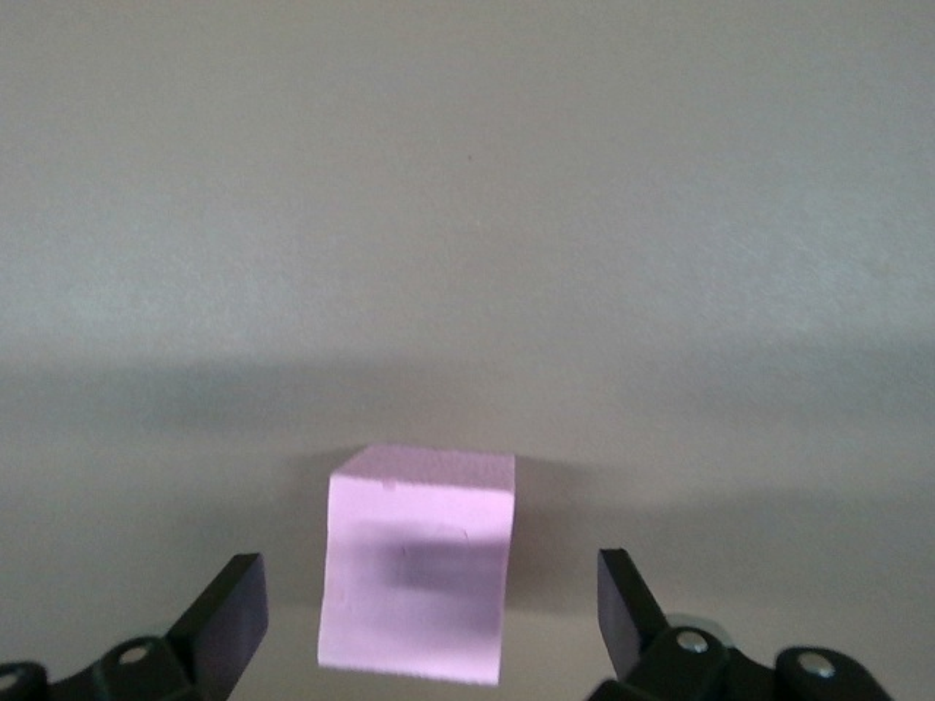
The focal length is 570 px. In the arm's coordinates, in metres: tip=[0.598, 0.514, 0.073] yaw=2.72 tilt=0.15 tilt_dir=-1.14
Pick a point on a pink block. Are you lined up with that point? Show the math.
Pink block: at (421, 562)
Going straight down, the gripper lands at: (441, 540)
Offset right in the picture ≈ -0.007 m
Offset up in the picture ≈ -0.007 m
Picture right, in the arm's axes = (cos(yaw), sin(yaw)) = (cos(2.72), sin(2.72)) = (-0.912, 0.409)
Picture up, in the arm's axes = (-sin(yaw), cos(yaw)) = (-0.409, -0.912)
Move = offset right * picture right + offset up * picture up = -0.007 * (-0.912, 0.409) + (-0.007) * (-0.409, -0.912) = (0.009, 0.004) m
New position = tip + move = (0.598, 0.514) + (0.009, 0.004) = (0.607, 0.518) m
Length of the move = sqrt(0.009^2 + 0.004^2) = 0.010 m
Lined up (within 0.02 m)? 0.010 < 0.02, so yes
